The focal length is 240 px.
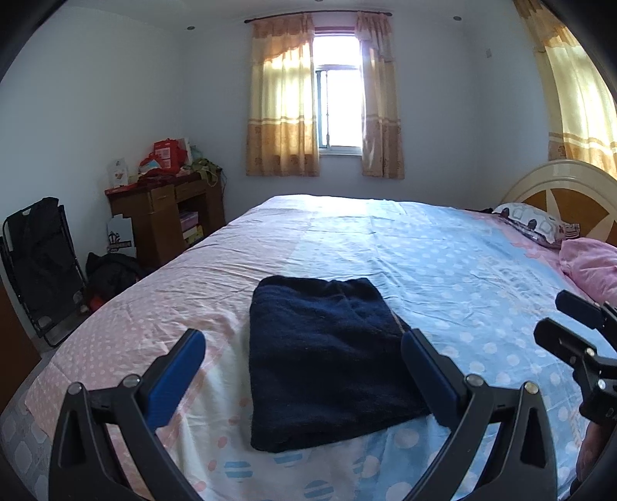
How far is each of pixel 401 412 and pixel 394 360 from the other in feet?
0.22

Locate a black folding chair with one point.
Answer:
(39, 262)

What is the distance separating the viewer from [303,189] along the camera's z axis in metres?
2.29

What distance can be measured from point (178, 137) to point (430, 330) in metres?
2.92

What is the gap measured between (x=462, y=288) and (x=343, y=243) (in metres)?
0.38

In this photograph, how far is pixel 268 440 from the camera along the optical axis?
0.615ft

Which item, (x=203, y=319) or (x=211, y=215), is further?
(x=211, y=215)

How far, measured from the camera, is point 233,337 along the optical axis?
1.201 ft

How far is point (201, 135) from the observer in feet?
7.48

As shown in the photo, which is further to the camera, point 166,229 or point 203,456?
point 166,229

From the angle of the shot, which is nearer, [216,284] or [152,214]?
[216,284]

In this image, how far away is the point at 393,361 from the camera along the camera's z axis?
0.853 feet

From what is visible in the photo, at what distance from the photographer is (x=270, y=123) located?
205.7 cm

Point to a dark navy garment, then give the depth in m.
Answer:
(324,358), 0.265 m

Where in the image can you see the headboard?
(559, 185)

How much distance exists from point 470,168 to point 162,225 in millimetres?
2894

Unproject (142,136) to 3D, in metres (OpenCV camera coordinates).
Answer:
(-1.570, -1.272, 1.706)

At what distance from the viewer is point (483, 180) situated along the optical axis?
179.0 centimetres

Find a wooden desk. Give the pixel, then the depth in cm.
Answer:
(166, 216), 166.7 cm

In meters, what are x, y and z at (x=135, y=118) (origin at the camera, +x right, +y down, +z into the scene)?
(-1.608, -1.427, 1.565)

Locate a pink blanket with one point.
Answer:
[594,266]

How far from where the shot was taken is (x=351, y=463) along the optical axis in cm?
17.7
